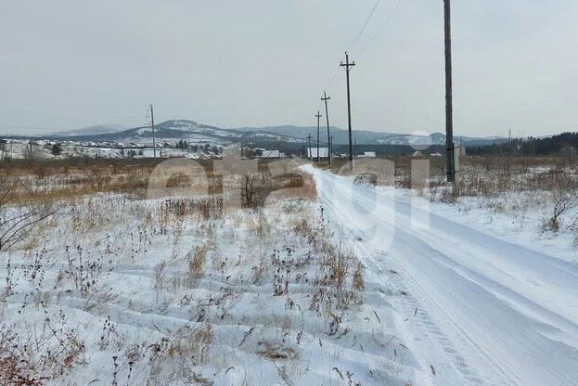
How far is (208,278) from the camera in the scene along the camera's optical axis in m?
5.22

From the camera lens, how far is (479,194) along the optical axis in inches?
487

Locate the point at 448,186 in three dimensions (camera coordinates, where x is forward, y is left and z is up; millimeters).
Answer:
(14184, -5955, 222)

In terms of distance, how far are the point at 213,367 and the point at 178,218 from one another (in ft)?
23.3

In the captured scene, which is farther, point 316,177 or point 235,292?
point 316,177

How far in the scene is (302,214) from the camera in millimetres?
9926

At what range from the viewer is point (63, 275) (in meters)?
5.30

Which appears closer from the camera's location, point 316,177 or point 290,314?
point 290,314

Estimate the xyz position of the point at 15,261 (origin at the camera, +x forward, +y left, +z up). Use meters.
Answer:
(6.22, 4.45, -1.11)

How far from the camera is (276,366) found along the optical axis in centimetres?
296

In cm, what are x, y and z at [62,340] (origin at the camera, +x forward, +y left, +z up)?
(330, 196, -127)

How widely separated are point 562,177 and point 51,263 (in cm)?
1679

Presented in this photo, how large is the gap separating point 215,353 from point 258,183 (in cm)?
1446

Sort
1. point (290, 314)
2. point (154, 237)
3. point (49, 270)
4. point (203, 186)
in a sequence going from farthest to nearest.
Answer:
point (203, 186) → point (154, 237) → point (49, 270) → point (290, 314)

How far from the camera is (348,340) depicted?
339cm

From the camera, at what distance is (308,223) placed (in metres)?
8.69

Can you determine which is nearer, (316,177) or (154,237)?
(154,237)

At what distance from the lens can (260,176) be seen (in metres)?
20.7

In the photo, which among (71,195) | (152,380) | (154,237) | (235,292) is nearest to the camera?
(152,380)

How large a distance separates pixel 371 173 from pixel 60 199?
19.2m

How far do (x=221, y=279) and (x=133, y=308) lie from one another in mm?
1210

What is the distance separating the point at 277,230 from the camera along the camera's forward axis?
26.7 ft

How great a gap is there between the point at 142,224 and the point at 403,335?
732cm
